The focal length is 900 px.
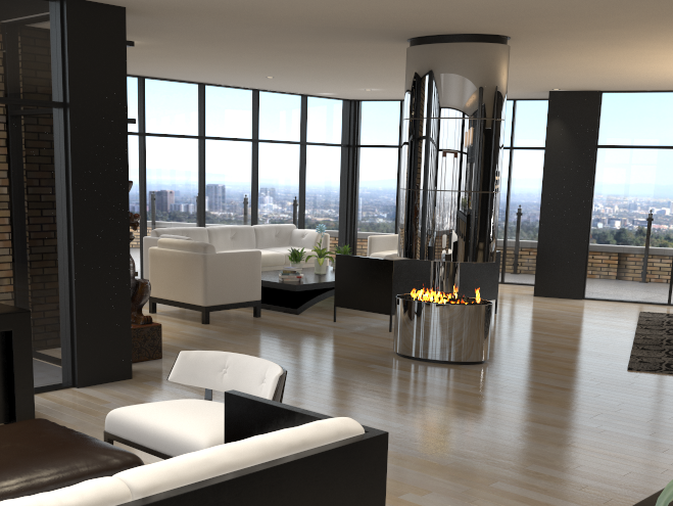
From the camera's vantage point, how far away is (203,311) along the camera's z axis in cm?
952

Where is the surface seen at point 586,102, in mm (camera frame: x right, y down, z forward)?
(3260, -1933, 12190)

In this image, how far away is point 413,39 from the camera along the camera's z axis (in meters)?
7.92

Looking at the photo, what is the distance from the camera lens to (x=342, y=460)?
289 cm

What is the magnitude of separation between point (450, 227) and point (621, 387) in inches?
75.4

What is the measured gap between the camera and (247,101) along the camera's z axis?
514 inches

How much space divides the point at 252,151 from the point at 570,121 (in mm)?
4388

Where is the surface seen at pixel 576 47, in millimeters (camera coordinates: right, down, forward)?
(2100, -1779, 8248)

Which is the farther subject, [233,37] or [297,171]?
[297,171]

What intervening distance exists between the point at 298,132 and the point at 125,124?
7212 mm

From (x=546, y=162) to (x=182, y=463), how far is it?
417 inches

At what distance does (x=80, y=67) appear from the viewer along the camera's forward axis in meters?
6.45

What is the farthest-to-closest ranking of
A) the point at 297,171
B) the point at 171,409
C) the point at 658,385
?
1. the point at 297,171
2. the point at 658,385
3. the point at 171,409

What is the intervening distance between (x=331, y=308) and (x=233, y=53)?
3299 millimetres

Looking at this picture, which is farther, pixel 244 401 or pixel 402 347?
pixel 402 347

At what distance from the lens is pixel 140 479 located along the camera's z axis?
2383 millimetres

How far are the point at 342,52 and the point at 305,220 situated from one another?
537cm

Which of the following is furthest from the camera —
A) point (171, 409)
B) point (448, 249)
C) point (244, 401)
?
point (448, 249)

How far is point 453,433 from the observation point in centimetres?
569

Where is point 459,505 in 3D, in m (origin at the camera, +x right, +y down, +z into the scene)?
(0.62, 1.26, 4.42)

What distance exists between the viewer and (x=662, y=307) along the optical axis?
39.0 ft

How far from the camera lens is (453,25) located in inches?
283

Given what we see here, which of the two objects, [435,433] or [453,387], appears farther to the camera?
[453,387]
